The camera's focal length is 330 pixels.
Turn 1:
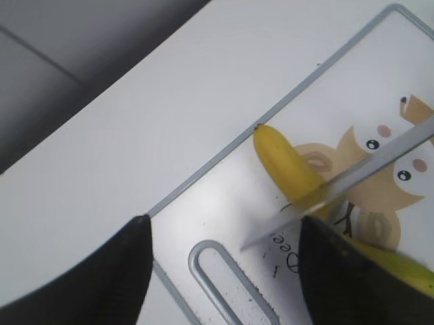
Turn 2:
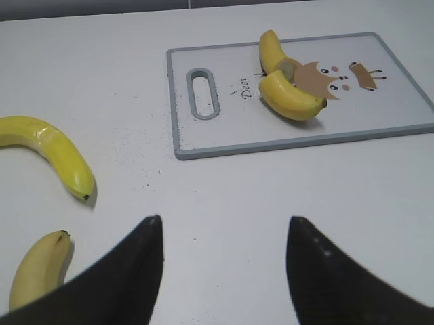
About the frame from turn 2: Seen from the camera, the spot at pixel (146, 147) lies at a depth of 16.7 in.
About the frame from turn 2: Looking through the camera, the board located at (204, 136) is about 16.8 in away.
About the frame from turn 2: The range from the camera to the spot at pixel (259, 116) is 17.7 in.
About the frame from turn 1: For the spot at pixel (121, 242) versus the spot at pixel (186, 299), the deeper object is the spot at pixel (186, 299).
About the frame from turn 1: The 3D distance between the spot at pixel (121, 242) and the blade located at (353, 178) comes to 9.8 in.
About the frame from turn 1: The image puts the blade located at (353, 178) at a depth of 11.7 in.
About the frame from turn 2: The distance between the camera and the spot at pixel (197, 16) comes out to 24.3 in.
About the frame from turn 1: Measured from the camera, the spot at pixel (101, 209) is 13.3 in away.
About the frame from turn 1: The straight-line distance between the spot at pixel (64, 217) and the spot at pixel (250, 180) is 7.6 in.
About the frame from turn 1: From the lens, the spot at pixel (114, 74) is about 14.4 in away.
